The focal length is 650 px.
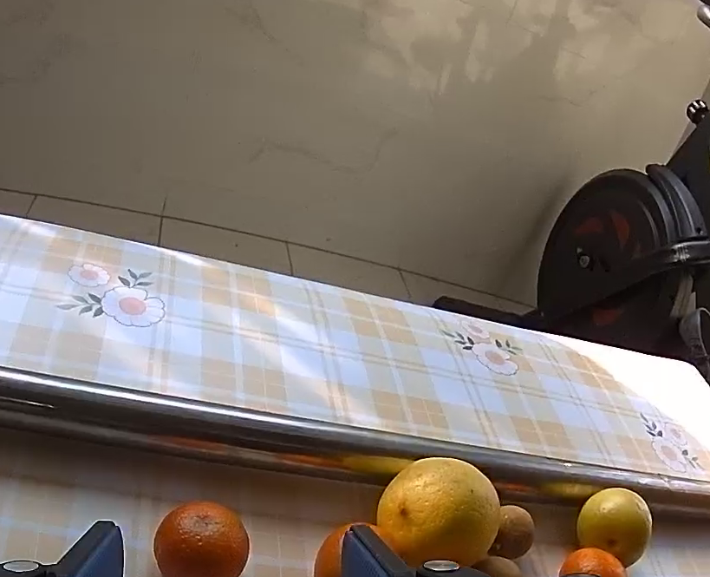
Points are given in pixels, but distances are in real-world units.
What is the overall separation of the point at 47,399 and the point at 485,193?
55.72 inches

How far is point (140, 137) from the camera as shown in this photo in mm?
1329

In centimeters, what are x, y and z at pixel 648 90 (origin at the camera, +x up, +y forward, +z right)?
(51.7, 148.9, 76.1)

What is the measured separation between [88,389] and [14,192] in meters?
1.26

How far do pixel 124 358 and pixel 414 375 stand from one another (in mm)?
190

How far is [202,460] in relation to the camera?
0.945 feet

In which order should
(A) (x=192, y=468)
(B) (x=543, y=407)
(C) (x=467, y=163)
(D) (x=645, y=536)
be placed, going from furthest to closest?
(C) (x=467, y=163) → (B) (x=543, y=407) → (D) (x=645, y=536) → (A) (x=192, y=468)

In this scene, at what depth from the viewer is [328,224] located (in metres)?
1.53

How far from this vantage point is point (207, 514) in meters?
0.24

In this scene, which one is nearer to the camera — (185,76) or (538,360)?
(538,360)

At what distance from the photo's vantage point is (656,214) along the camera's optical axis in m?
1.22

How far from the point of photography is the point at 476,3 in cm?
131.1

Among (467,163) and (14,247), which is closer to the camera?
(14,247)

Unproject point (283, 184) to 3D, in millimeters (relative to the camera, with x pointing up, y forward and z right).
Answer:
(237, 1460, -156)

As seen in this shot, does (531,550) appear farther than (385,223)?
No

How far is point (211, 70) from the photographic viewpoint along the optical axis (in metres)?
1.29

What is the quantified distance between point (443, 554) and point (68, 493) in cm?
16.7

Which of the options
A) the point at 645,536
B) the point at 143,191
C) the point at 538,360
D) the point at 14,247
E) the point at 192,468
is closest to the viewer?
the point at 192,468

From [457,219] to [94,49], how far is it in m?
0.93

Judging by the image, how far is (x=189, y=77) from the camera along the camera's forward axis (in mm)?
1287

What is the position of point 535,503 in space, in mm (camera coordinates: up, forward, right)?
(-120, 355, 109)

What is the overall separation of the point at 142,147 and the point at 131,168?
0.191 feet

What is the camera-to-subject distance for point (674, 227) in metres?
1.17
